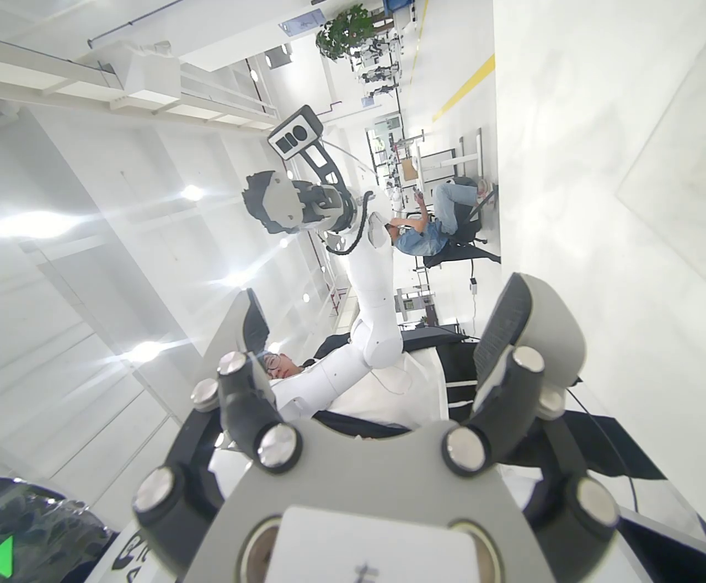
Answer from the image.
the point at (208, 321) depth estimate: 4.54m
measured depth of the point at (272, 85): 6.29m
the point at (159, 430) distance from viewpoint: 4.01m
